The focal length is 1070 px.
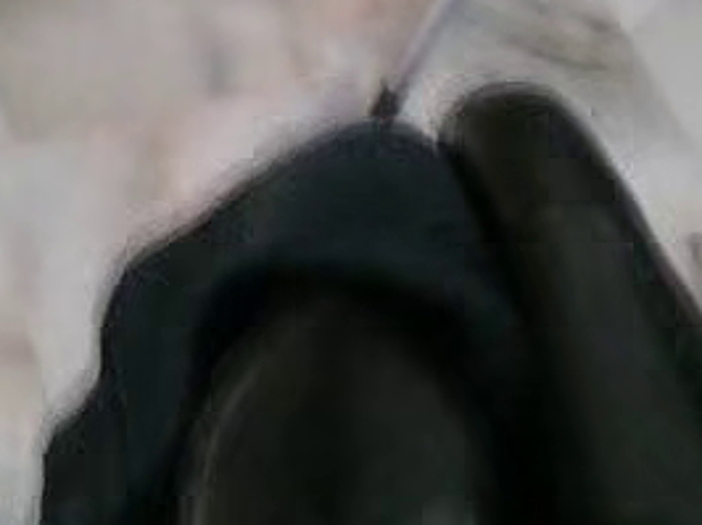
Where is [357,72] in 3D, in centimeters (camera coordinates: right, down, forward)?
(0.6, -18.2, 101.3)

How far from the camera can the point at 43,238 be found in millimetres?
886

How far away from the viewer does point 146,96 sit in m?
0.951

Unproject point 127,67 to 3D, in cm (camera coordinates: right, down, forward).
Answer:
(-20.5, -17.8, 95.8)

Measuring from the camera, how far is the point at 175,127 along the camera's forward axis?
0.948 meters

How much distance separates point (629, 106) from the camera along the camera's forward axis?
1.076 m

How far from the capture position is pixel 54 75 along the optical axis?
0.938 metres

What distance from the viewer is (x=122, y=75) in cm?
95.3

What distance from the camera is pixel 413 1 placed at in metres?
1.060

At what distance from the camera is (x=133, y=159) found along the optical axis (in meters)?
0.927

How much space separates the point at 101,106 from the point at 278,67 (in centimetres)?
17.1

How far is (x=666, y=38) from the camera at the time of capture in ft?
3.682

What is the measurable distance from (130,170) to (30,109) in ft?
0.345

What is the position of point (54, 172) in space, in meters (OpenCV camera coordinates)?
(-0.256, -0.077, 0.907)
